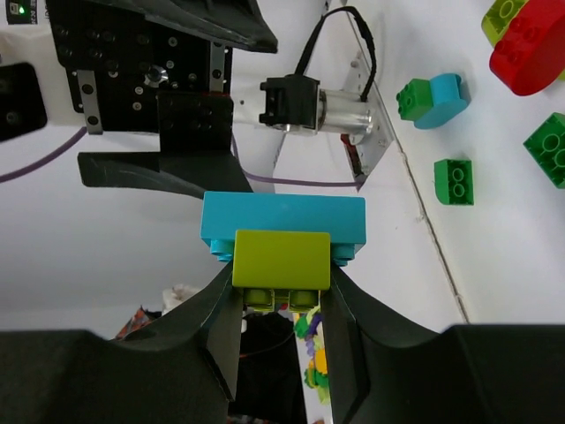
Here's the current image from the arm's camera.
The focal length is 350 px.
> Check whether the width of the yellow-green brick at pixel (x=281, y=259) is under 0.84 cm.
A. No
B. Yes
A.
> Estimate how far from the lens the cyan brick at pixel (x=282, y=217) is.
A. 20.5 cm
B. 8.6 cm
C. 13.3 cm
C.
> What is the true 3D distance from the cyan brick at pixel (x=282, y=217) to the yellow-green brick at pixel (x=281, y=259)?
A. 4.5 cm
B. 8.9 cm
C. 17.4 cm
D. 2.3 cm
D.
